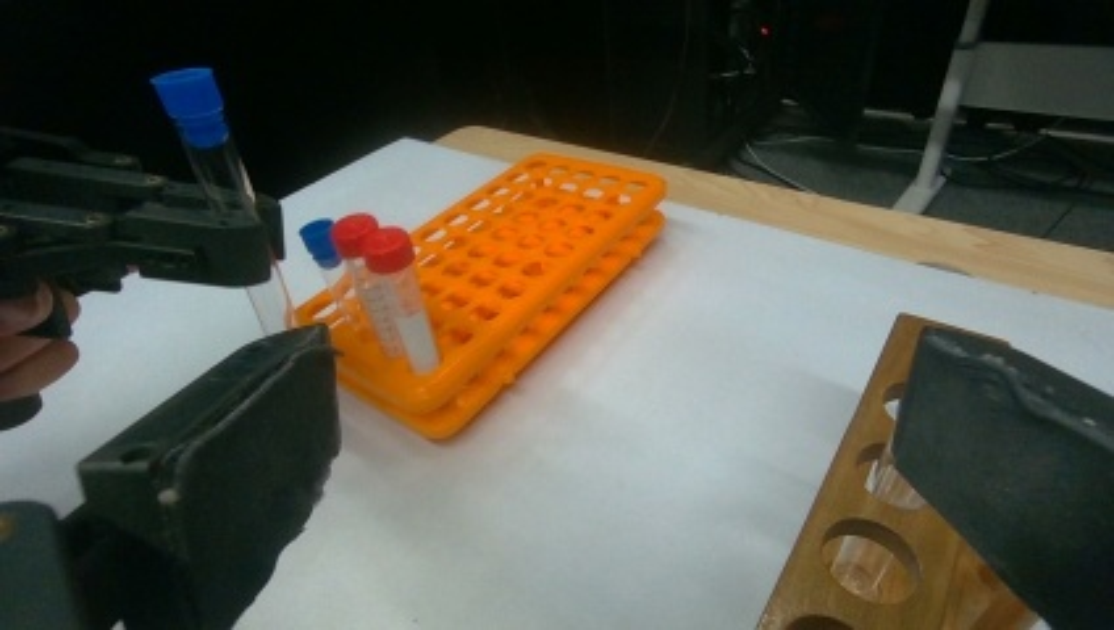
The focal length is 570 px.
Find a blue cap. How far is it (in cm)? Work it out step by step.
Pixel: (187, 87)
Opposite edges: (179, 72), (209, 147)
Size in pixels = sqrt((209 - 179)^2 + (147 - 72)^2) = 81 px
Real size ≈ 2.3 cm
Depth = focal length * real size / size in pixels = 570 * 2.3 / 81 = 16.2 cm
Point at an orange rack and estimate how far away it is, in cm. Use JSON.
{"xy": [532, 242], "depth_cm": 36.5}
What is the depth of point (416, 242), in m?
0.375
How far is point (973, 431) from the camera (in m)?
0.072
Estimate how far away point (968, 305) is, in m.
0.331
